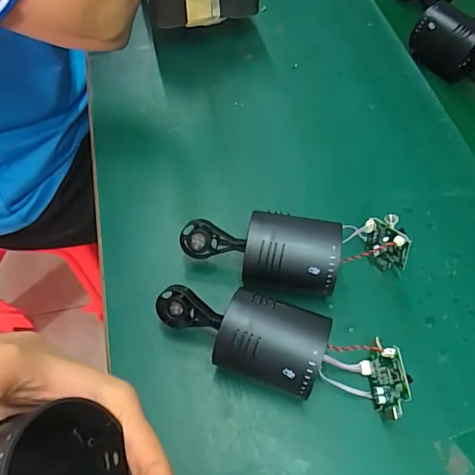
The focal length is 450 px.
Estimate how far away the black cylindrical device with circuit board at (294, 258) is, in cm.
33.5
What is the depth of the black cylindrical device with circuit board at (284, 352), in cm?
29.7
